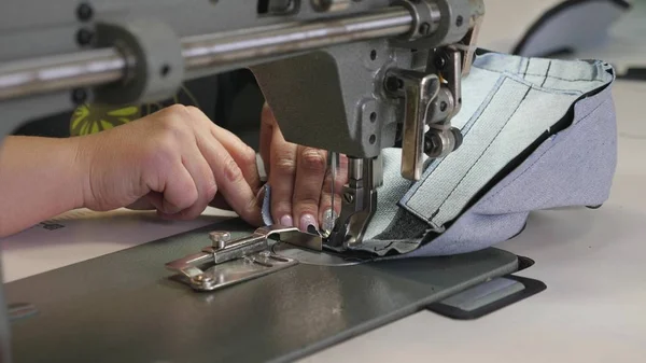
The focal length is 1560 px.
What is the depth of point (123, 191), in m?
0.90
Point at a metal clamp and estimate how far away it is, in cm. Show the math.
Pixel: (240, 257)
Opposite edges: (166, 267), (320, 236)
Size in pixels = sqrt((320 - 166)^2 + (267 - 236)^2) = 157 px
Actual size: about 8.4 cm
Depth = focal length * actual size / size in pixels = 1560 * 8.4 / 157 = 83.5 cm
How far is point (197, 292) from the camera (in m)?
0.80
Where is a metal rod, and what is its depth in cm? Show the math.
Pixel: (295, 38)
Opposite edges: (185, 57), (411, 18)
Size in pixels = sqrt((411 - 185)^2 + (57 - 18)^2) = 229 px
Actual size: about 10.8 cm
Depth = focal length * actual size / size in pixels = 1560 * 10.8 / 229 = 73.6 cm
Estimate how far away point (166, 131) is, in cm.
90.5
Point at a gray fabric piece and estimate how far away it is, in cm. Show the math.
Pixel: (492, 148)
Opposite edges: (369, 251), (612, 80)
Size in pixels = sqrt((612 - 369)^2 + (251 - 80)^2) = 297 px
Actual size: about 17.1 cm
Depth = focal length * actual size / size in pixels = 1560 * 17.1 / 297 = 89.8 cm
